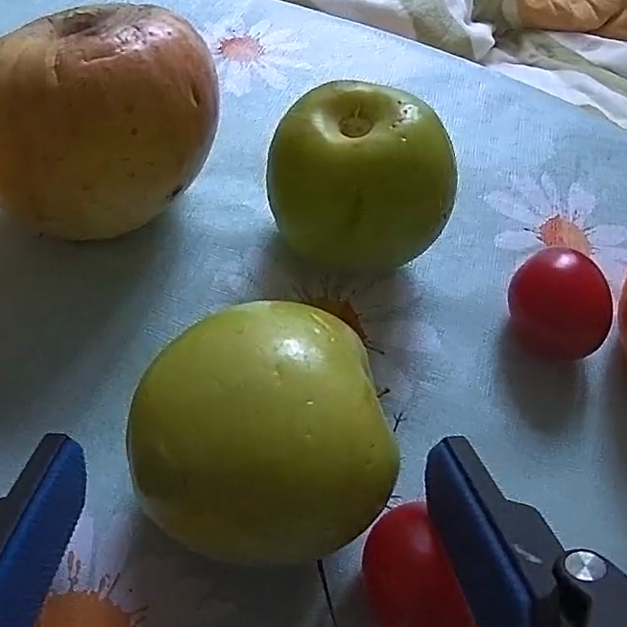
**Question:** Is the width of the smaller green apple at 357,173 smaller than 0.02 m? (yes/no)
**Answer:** No

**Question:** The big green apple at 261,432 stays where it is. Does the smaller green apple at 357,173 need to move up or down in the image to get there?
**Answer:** Down

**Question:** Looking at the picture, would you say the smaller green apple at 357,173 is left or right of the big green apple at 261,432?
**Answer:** Right

